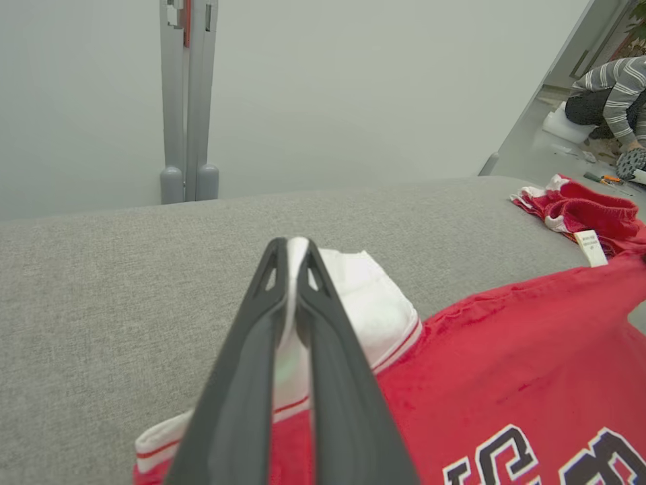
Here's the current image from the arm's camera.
Who's closer to the camera, the spot at pixel column 484, row 23 or the grey metal post at column 188, row 100? Reply in plain English. Answer: The nearer one is the grey metal post at column 188, row 100.
Is the spot at pixel column 3, row 294 set back farther from the camera than the spot at pixel column 528, row 353? Answer: no
Please report the distance between the lens and the spot at pixel column 615, row 302. Reply in plain English. Answer: Depth: 30.3 cm.
distance from camera to the spot at pixel column 496, row 399? Reply in plain English. Answer: Roughly 22.1 cm from the viewpoint.
What is the distance between the camera and the spot at pixel column 493, row 314? Reply in plain English. Answer: I'd say 26.3 cm.
the depth at the spot at pixel column 11, row 25? Reply in plain English. Answer: The spot at pixel column 11, row 25 sits about 32.5 cm away.
